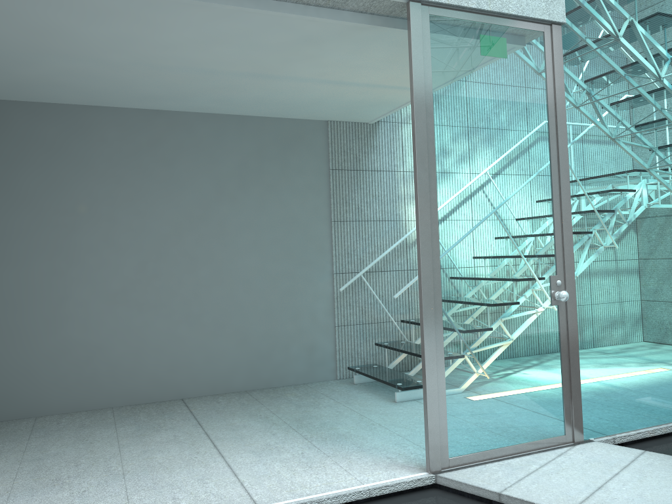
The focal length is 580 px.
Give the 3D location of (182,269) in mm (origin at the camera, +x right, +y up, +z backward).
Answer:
(-1070, -261, -4044)

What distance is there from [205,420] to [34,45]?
2.21m

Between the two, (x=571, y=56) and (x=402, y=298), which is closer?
(x=571, y=56)

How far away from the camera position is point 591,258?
2.89m

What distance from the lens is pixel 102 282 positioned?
3.84 metres

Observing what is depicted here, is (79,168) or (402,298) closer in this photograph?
(79,168)

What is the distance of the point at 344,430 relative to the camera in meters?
3.13

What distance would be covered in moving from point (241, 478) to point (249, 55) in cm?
206

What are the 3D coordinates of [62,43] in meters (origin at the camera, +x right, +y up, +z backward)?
(-1.31, 0.90, -2.79)

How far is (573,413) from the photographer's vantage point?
278 cm

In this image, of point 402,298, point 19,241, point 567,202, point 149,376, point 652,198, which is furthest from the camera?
point 402,298

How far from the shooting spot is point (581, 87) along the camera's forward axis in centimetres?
293

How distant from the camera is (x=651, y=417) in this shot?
299 cm

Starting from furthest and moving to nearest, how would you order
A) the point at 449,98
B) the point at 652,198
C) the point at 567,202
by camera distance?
the point at 652,198
the point at 567,202
the point at 449,98

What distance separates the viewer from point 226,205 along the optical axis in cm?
419

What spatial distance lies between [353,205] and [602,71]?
2097 mm

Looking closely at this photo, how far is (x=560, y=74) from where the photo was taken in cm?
287

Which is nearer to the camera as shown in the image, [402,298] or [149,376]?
[149,376]

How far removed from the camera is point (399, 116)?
4777 mm

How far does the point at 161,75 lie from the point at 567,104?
2.20 metres

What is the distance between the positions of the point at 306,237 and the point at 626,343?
230 centimetres

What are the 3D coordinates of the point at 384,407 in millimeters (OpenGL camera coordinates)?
(296, -1079, -3565)

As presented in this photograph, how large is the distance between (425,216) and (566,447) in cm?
130
